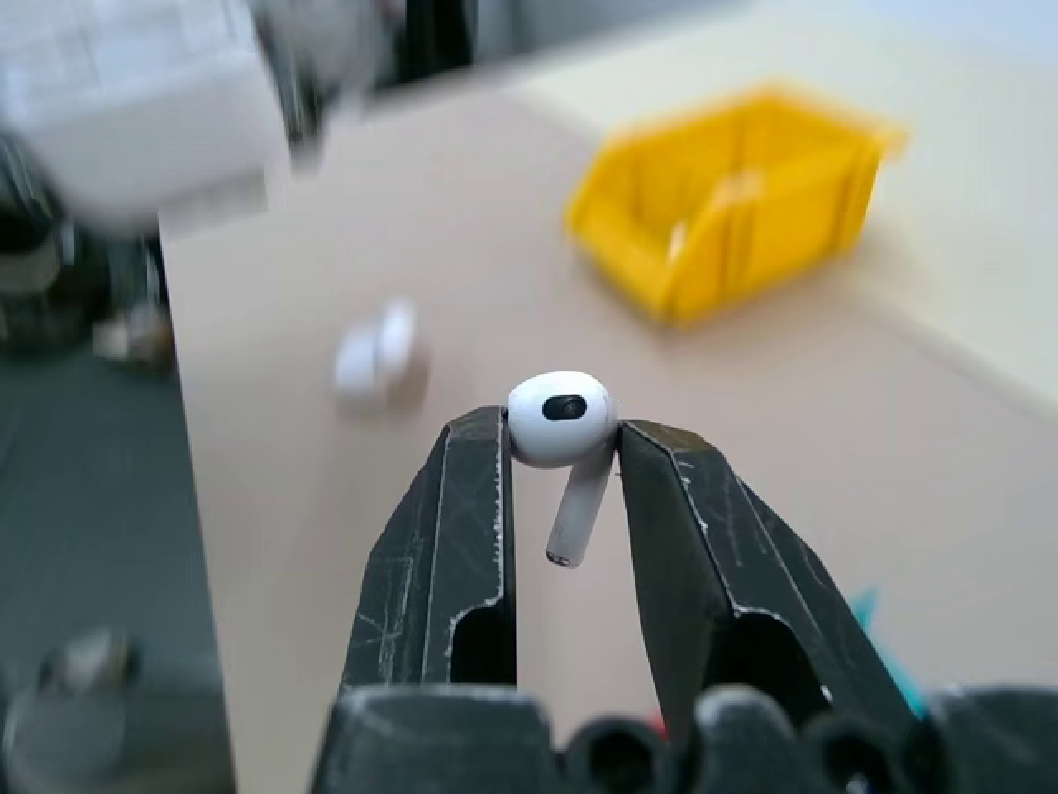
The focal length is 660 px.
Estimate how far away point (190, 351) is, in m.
0.430
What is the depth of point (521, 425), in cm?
9.9
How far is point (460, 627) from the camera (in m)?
0.058
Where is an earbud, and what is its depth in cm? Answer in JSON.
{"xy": [559, 412], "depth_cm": 9.8}
